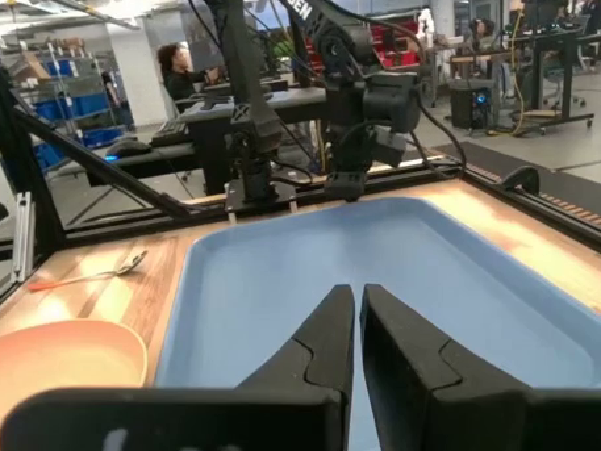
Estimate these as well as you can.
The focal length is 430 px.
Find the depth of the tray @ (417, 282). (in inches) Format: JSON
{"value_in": 17.0}
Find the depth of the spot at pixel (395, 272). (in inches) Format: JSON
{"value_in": 18.0}
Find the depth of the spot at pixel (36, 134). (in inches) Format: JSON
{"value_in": 25.2}
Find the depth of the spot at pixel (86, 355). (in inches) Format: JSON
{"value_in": 15.5}
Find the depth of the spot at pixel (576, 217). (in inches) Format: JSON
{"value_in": 19.1}
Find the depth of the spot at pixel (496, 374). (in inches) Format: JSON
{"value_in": 2.5}
